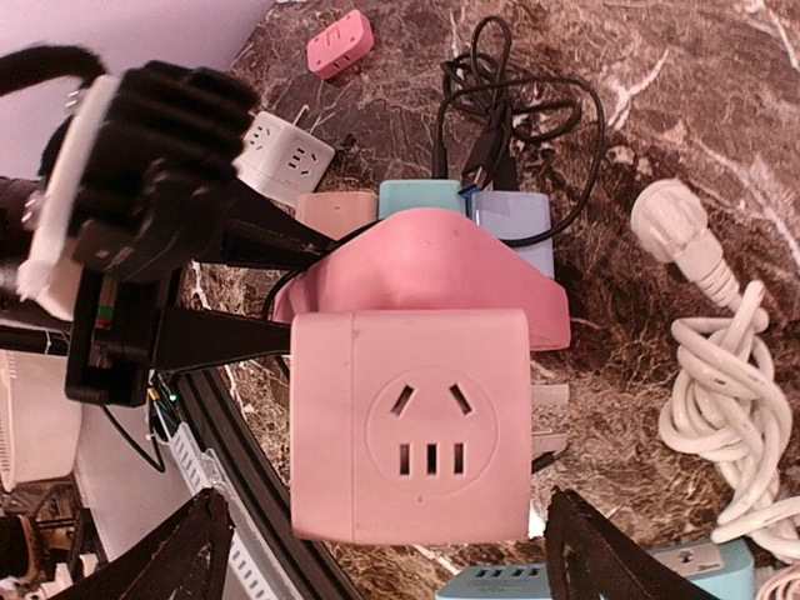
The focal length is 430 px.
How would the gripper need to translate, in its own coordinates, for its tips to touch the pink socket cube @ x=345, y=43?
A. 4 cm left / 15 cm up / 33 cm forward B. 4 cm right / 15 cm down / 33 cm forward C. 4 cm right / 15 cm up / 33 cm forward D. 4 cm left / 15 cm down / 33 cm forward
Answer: A
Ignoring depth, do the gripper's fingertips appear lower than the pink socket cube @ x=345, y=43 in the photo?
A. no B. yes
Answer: B
